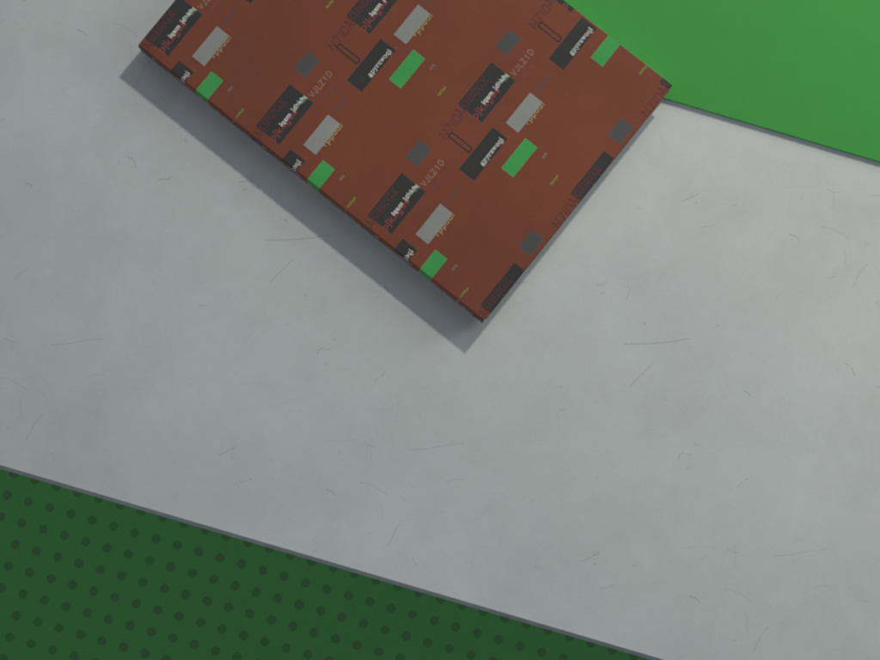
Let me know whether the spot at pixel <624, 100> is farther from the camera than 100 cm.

no

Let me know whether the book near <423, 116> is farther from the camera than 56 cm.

yes

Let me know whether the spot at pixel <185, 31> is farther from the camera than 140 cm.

no

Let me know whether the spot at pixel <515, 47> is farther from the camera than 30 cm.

yes

